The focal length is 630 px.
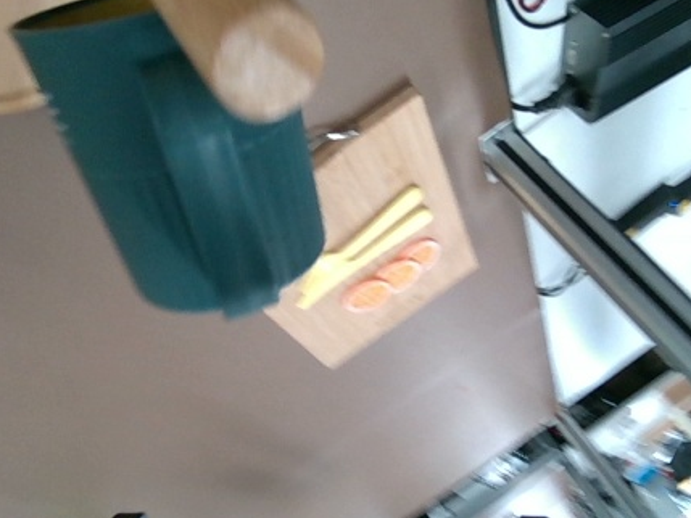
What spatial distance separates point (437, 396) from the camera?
1.139 meters

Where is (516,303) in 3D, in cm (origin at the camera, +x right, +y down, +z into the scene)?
(28.0, 7.3, 101.1)

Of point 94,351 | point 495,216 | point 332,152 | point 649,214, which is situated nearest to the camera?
point 332,152

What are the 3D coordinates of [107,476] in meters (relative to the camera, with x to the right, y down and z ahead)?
(-0.296, 0.271, 0.763)

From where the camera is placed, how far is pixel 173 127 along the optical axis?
144mm

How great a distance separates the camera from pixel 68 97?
0.152m

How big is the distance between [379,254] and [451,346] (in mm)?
376

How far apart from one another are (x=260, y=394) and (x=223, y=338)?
15.6 centimetres

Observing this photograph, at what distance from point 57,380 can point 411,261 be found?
391 mm

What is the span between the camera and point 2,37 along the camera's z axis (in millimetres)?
371

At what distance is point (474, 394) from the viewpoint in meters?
1.236

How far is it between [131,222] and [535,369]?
126.4 centimetres

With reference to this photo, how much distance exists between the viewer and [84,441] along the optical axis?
2.262ft

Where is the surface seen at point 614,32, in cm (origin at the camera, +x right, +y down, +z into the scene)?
(24.4, -20.4, 57.3)

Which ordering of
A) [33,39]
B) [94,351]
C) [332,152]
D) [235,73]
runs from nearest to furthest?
[235,73], [33,39], [332,152], [94,351]

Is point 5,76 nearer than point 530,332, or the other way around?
point 5,76

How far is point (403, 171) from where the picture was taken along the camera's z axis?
61.4 centimetres

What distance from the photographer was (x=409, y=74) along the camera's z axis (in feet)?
1.816

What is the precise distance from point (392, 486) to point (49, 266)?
3.601 feet

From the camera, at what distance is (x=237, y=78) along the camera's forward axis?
0.421 feet

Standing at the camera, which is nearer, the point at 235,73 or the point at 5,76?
the point at 235,73

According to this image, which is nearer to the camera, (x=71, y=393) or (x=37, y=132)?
(x=37, y=132)

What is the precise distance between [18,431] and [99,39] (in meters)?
0.595
